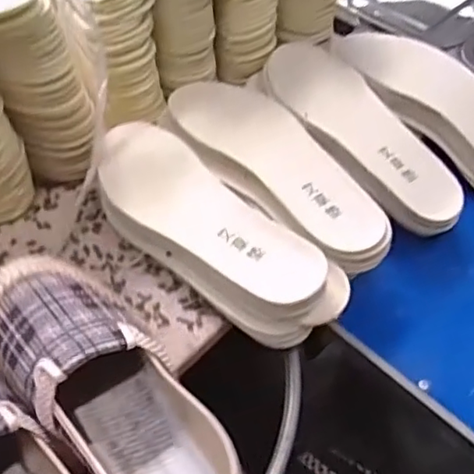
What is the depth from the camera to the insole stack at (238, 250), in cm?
51.5
